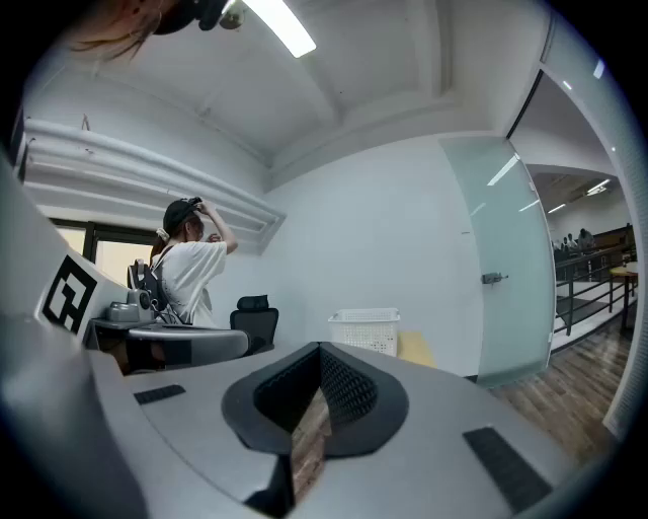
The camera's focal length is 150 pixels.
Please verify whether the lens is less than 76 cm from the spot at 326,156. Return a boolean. False
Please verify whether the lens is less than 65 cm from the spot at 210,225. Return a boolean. False
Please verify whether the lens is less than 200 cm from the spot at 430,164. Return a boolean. True
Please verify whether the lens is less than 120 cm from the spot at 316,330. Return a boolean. False
